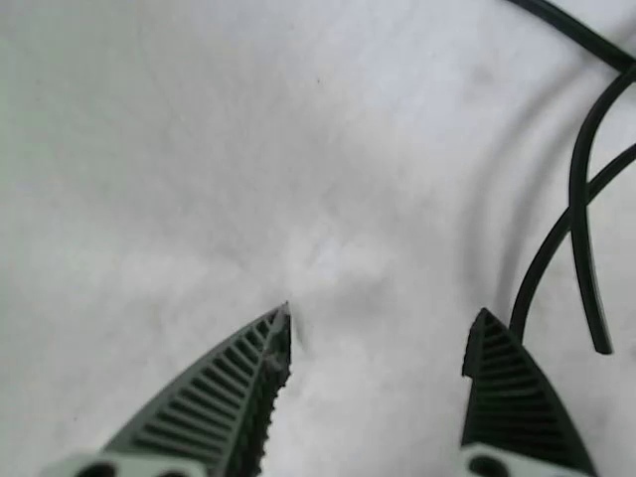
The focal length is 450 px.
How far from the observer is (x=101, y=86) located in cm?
11.6

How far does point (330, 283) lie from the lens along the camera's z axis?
136 mm

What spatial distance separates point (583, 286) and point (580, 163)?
0.04m

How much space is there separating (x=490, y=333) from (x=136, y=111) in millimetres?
104

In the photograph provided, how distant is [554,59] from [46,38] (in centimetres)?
13.4

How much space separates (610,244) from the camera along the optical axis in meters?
0.14

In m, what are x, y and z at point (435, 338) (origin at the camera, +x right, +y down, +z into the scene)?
(0.040, 0.033, 0.145)

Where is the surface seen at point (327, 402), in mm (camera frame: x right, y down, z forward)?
(6, 54, 146)

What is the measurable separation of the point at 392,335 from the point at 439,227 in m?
0.04

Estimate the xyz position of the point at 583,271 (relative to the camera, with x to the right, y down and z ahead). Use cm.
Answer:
(8.4, 1.1, 13.9)

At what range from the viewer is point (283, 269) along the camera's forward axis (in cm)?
13.4

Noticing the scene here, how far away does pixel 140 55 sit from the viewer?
0.379ft

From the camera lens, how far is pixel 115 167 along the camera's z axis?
122 mm

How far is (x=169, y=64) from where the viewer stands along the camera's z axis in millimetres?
117

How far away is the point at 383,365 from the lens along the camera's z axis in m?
0.14

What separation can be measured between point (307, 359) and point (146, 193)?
2.73 inches

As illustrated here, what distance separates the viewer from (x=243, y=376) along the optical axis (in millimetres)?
97

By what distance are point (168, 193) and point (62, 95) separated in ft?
0.12
